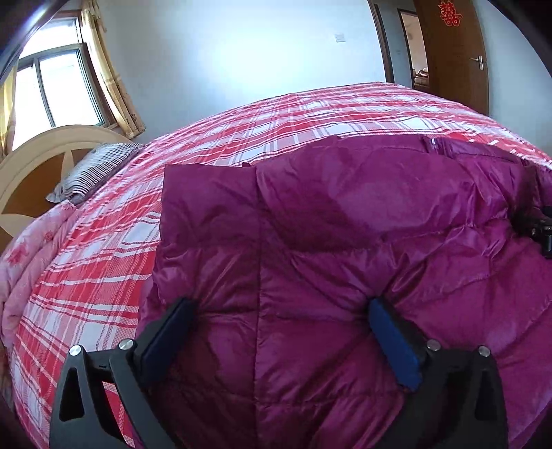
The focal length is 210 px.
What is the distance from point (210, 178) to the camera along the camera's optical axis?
122 mm

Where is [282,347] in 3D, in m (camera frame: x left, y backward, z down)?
(-0.002, -0.093, 0.053)

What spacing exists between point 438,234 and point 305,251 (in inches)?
3.36

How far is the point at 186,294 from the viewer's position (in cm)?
11.3

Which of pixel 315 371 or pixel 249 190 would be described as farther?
pixel 249 190

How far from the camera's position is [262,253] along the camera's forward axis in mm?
123

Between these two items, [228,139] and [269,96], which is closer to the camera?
[228,139]

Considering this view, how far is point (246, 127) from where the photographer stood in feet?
1.671

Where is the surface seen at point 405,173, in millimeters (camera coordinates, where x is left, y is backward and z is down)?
(-75, -104, -38)

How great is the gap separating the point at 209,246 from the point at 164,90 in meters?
2.347

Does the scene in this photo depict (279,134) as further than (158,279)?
Yes

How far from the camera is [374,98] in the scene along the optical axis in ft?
1.701

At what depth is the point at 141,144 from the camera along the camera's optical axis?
41.38 inches

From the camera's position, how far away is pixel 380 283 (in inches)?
4.02

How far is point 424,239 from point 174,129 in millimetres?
2424

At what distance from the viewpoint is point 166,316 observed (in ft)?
0.287
